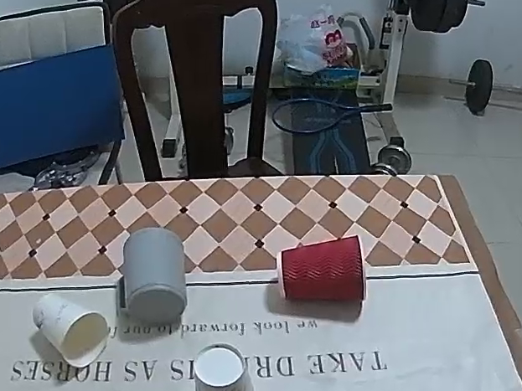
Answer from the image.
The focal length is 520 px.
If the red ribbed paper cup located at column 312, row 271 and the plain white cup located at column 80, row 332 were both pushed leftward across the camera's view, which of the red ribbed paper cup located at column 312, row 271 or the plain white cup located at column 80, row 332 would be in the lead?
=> the plain white cup
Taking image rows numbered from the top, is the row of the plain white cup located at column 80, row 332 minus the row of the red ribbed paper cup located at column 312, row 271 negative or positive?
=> positive
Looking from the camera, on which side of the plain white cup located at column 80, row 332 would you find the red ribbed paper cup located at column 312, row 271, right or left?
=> right
